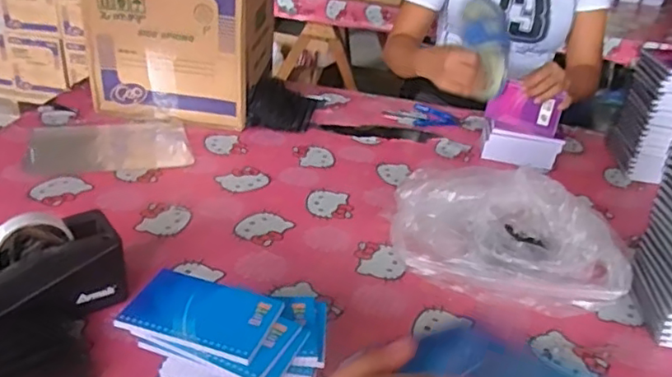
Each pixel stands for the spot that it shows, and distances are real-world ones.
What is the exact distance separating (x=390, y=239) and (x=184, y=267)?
28.7 cm

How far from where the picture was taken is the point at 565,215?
77.7 cm

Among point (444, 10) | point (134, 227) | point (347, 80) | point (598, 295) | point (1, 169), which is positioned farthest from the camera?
point (347, 80)

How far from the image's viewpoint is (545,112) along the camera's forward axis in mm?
1123

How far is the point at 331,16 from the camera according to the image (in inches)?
91.94

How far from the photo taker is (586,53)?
1364mm

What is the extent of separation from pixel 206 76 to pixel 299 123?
0.659 feet

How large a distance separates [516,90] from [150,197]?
2.290 ft

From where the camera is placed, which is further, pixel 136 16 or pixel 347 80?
pixel 347 80

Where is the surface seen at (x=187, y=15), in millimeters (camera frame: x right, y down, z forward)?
(-267, -311, 1080)

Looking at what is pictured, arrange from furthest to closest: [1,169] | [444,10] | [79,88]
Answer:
[444,10] → [79,88] → [1,169]

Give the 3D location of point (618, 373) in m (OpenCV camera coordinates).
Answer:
(0.328, 0.215, 0.691)

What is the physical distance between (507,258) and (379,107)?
62.6cm

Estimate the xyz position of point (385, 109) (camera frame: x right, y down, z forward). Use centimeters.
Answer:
(11.0, -17.4, 132.6)

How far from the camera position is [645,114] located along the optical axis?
1.088m

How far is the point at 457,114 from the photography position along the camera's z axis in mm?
1330

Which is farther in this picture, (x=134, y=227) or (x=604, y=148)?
(x=604, y=148)

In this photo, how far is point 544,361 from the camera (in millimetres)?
689

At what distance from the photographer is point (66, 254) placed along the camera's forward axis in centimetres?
66.3

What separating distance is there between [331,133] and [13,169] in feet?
1.862

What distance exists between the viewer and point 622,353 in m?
0.721

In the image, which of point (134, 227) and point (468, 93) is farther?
point (468, 93)

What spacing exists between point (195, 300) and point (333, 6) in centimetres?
194.4
